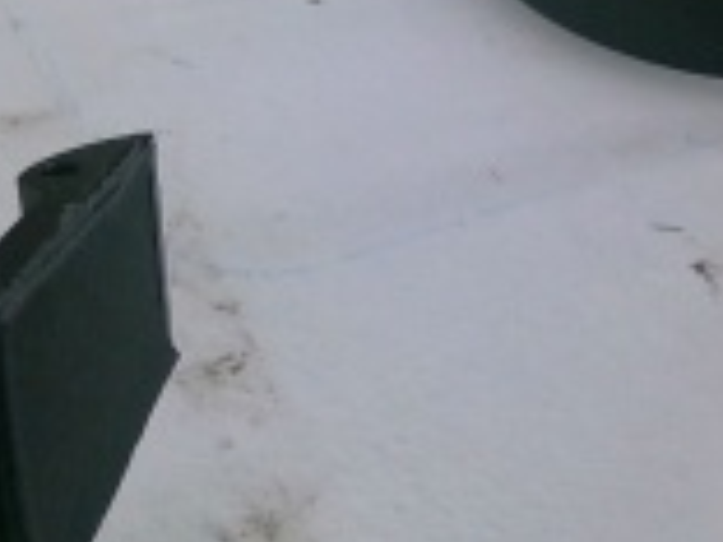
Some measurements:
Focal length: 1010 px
(1) Does the gap between the lens and the point at x=331, y=178 exceed 20 in?
Solution: no
(2) Is it the point at x=484, y=238 or the point at x=646, y=108 that's farther from the camera?
Solution: the point at x=646, y=108
(3) Check: the point at x=354, y=169 nearer than 20 in to camera?
Solution: yes
(4) Is the point at x=136, y=16 further away from the camera than the point at x=34, y=368?
Solution: yes
(5) Estimate the distance between the camera and the point at x=526, y=159.
Solution: 10.7 in
